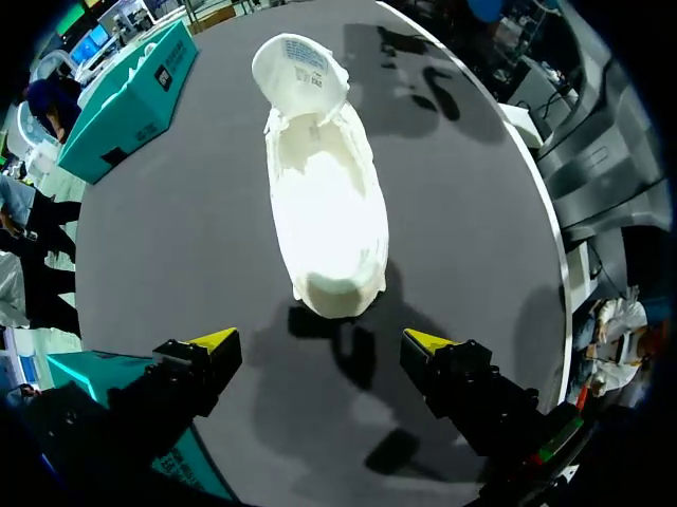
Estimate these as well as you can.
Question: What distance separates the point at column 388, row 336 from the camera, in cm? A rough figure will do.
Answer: Roughly 22 cm from the viewpoint.

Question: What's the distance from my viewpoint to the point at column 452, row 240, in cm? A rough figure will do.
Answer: It's 23 cm away.

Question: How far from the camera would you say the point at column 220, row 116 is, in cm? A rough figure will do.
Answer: Roughly 29 cm.

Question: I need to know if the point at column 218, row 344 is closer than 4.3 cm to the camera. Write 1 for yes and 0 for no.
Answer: 0

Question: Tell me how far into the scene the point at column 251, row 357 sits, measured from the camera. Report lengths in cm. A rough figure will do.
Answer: Estimated at 22 cm.

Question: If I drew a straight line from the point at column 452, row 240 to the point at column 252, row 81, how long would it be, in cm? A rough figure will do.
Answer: That's roughly 41 cm.

